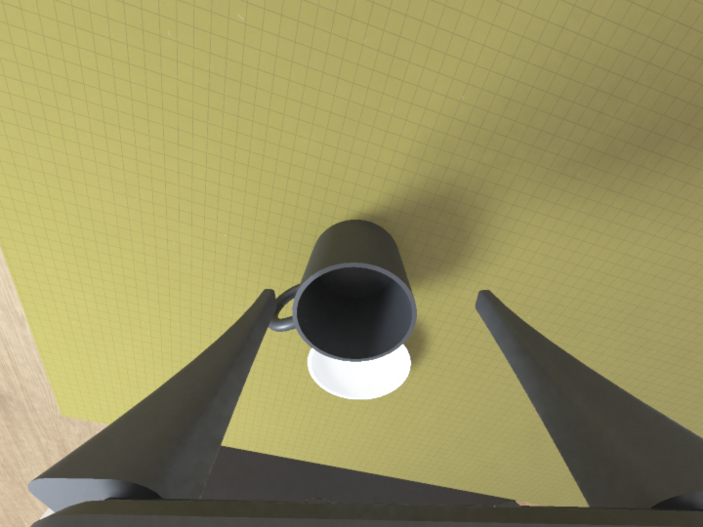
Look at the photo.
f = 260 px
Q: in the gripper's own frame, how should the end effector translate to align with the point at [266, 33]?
left 7.1 cm; up 13.3 cm
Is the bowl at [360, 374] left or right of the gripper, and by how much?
left 0.4 cm
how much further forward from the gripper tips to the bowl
9.6 cm
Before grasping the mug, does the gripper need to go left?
yes
